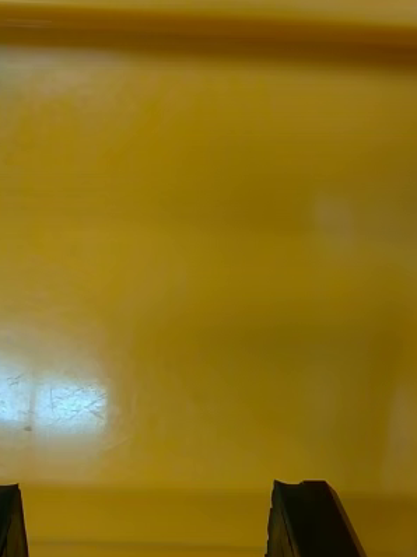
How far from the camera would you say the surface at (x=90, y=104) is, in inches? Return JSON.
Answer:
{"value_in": 8.4}
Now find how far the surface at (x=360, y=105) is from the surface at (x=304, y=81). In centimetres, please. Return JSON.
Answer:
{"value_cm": 2.5}
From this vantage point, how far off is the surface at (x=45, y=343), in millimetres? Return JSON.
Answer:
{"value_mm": 255}
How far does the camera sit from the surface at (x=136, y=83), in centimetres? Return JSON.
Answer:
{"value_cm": 21.2}
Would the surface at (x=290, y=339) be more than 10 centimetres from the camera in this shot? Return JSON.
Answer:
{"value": true}
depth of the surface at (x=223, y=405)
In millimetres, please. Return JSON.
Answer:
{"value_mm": 277}
